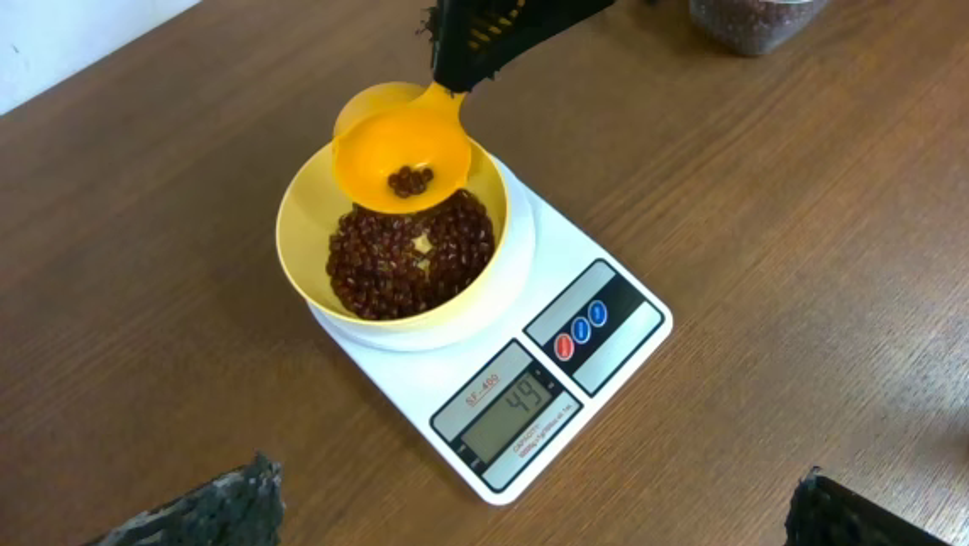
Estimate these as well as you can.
Say which of the scoop at pixel <402, 151> and the bowl at pixel <304, 214> is closer to the gripper's fingertips.
A: the scoop
B: the bowl
=> A
If the end effector travels 5 in straight along where it's pointed, does it stop short of the scale at pixel <581, 339>?
A: Yes
B: No
=> A
Would you need to slide right to line up with the scale at pixel <581, 339>?
A: No
B: Yes
=> B
